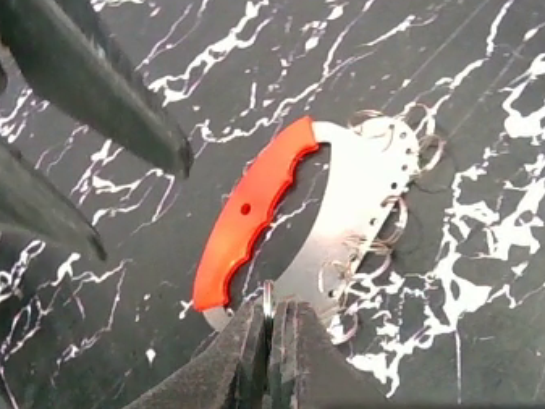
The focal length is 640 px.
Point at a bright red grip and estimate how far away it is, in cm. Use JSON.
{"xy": [246, 217], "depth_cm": 34.0}
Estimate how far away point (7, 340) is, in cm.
40.8
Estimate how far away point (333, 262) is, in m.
0.310
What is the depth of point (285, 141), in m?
0.344
